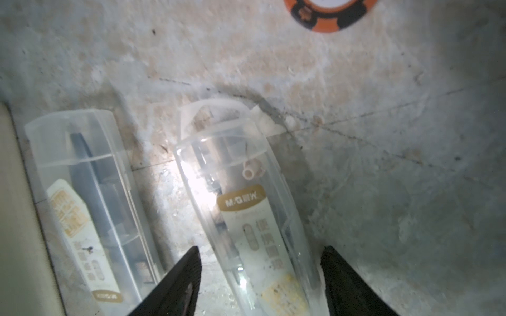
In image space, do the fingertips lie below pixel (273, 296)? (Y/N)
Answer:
N
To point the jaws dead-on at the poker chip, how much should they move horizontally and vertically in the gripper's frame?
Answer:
Right 26 mm / up 104 mm
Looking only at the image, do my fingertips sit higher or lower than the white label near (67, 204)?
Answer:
Lower
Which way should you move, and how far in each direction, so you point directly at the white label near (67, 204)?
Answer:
Left 98 mm / up 26 mm
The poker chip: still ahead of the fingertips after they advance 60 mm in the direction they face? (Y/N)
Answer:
N
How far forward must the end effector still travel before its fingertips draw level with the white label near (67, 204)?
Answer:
About 8 mm
